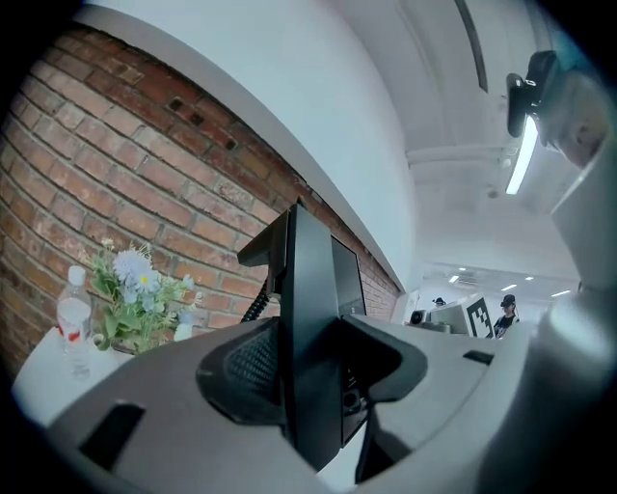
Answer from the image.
Depth check: which is nearer the camera, pixel <288, 306> or pixel <400, 293>?

pixel <288, 306>

Depth check: which is nearer the camera, the desk telephone @ <312, 318> or pixel <270, 207>?

the desk telephone @ <312, 318>

Depth check: which is nearer the camera, pixel <310, 328> or pixel <399, 146>?

pixel <310, 328>

Depth check: which is nearer the camera, pixel <196, 146> or pixel <227, 323>?

pixel <196, 146>

